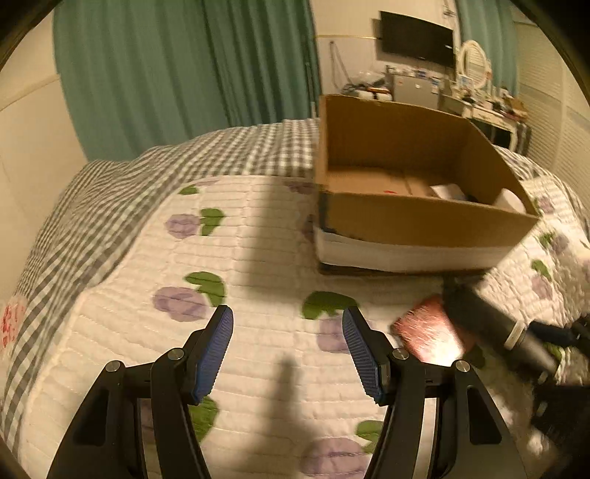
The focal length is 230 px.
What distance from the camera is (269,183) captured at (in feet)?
0.951

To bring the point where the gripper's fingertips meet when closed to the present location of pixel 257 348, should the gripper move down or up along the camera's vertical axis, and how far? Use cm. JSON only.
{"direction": "down", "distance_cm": 3.9}

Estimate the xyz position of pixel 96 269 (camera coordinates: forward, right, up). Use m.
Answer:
(0.180, -0.203, -0.018)

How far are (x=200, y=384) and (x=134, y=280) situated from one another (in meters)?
0.171

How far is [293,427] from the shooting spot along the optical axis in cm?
12.1

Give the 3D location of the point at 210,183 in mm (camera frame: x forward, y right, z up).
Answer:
(293, -105, 95)

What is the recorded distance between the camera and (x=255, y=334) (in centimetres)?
17.3

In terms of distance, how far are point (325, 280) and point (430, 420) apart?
162 mm

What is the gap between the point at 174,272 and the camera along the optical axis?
0.204 meters

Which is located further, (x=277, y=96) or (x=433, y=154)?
(x=277, y=96)

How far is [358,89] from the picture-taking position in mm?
1360

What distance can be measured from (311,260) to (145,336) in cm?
16.8

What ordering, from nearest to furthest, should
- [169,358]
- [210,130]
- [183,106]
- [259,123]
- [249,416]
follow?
[169,358] → [249,416] → [183,106] → [210,130] → [259,123]

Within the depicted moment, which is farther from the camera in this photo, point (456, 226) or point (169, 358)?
point (456, 226)

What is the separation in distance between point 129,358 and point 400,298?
23.8 cm

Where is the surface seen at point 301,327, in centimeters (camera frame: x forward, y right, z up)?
(18.1, 1.2, -6.2)

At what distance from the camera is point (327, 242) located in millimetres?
172

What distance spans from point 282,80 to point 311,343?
2149mm

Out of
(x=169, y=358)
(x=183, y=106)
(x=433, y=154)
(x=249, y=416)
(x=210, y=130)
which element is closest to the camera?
(x=169, y=358)

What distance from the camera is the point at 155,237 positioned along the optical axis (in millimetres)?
230

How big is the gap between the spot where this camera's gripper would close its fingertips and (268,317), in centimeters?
6.0

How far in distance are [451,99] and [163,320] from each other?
2.269 metres

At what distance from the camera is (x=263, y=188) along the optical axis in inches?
11.15

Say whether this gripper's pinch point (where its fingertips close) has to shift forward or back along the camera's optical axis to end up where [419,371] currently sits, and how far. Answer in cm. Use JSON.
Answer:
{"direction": "back", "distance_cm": 6.9}

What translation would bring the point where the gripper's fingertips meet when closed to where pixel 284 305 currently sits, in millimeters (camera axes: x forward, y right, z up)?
(63, -1, -11)

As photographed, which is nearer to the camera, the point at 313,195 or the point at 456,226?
the point at 456,226

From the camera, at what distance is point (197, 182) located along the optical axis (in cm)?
29.8
